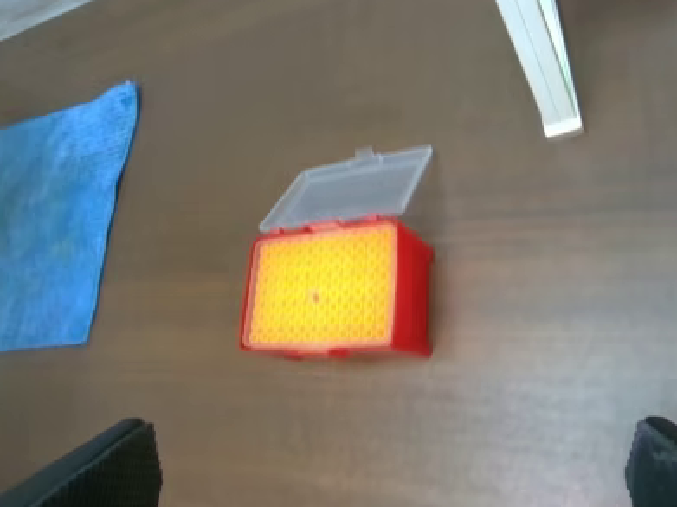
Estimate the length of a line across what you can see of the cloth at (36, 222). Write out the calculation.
Physical span ~ 30.3 cm
Opposite edges: (8, 350), (61, 110)
Span in pixels = sqrt((61 - 8)**2 + (350 - 110)**2) = 246 px
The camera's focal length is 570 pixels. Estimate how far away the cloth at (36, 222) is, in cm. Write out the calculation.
Depth = focal length * physical span / span in pixels = 570 * 30.3 / 246 = 70.2 cm
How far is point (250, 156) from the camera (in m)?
0.535
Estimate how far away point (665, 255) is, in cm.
34.1
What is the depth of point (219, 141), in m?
0.563
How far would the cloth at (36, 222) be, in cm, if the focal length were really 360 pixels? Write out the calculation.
Depth = focal length * physical span / span in pixels = 360 * 30.3 / 246 = 44.3 cm
